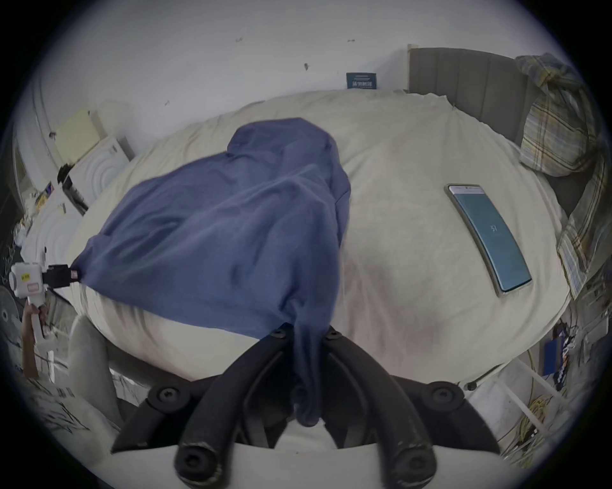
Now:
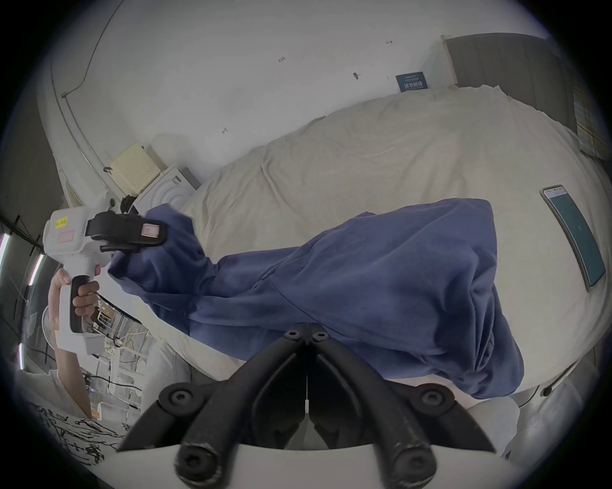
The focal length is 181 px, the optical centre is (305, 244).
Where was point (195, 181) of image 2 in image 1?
[130, 152]
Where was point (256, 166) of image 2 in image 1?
[181, 143]
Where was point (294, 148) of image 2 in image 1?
[219, 128]
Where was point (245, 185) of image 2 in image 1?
[165, 162]
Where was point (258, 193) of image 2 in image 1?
[171, 171]
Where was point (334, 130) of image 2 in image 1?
[260, 115]
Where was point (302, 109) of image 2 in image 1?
[245, 91]
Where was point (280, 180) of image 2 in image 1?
[191, 159]
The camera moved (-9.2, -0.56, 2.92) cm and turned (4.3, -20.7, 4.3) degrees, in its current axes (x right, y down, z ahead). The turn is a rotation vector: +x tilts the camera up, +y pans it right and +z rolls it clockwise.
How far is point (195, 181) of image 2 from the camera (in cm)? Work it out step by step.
In image 1: (130, 152)
Lens distortion: too large to triangulate
Estimated depth: about 154.0 cm
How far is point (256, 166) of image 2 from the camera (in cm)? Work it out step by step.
In image 1: (181, 143)
Lens distortion: too large to triangulate
Estimated depth: about 68.5 cm
